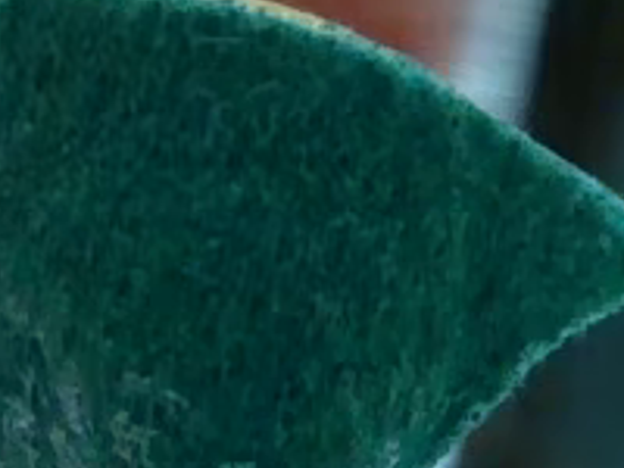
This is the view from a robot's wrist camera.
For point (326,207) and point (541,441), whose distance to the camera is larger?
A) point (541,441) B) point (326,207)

A) point (541,441)

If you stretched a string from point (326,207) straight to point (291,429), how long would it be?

0.019 m

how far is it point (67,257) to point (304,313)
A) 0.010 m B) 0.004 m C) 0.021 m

C) 0.021 m

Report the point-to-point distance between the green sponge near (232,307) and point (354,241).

0.012 m

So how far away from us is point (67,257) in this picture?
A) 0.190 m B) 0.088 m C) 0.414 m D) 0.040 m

B) 0.088 m

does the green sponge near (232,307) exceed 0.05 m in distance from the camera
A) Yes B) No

A) Yes

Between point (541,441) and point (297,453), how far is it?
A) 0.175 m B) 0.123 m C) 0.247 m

B) 0.123 m

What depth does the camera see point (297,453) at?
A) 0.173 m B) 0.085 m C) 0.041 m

B) 0.085 m

